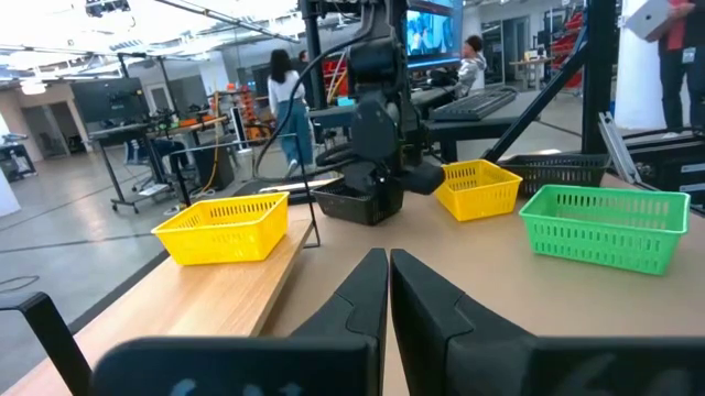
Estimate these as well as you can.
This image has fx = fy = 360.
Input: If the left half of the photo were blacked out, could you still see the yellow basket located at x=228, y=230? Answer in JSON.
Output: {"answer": "no"}
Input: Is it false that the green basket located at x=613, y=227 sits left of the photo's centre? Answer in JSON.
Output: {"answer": "yes"}
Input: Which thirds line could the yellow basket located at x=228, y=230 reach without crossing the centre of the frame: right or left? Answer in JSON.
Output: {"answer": "left"}
